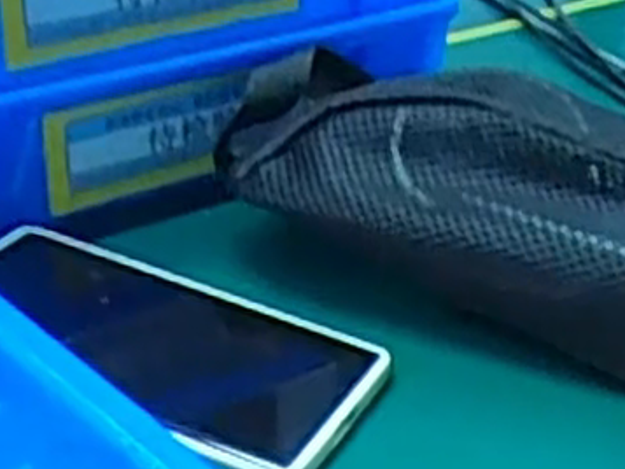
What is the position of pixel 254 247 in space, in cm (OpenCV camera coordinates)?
(-2.4, 0.5, 53.9)

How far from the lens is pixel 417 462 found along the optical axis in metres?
0.429

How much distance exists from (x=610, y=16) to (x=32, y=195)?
405 millimetres

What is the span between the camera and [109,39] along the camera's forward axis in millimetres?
512

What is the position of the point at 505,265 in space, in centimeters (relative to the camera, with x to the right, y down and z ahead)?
(7.0, 1.1, 45.3)

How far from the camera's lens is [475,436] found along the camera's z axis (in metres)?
0.444

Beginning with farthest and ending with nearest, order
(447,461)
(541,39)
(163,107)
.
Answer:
(541,39), (163,107), (447,461)

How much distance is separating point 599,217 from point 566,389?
2.56 inches

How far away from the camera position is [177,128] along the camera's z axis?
55.4 cm

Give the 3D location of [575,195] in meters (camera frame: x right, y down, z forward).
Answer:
(0.098, -0.015, 0.461)

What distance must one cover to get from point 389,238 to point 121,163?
13.1cm

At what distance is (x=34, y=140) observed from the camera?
51.8 cm

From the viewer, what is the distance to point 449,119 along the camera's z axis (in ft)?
1.566

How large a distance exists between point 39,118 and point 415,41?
0.560 feet

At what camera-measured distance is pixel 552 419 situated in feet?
1.482

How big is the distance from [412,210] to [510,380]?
0.073 meters

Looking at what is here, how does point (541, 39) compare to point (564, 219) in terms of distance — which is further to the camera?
point (541, 39)

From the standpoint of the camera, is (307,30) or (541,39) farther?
(541,39)

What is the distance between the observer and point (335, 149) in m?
0.487

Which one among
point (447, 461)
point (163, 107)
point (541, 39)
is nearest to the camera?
point (447, 461)

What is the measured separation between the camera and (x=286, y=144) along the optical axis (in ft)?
1.624

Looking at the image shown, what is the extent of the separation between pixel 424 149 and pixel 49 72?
149 mm
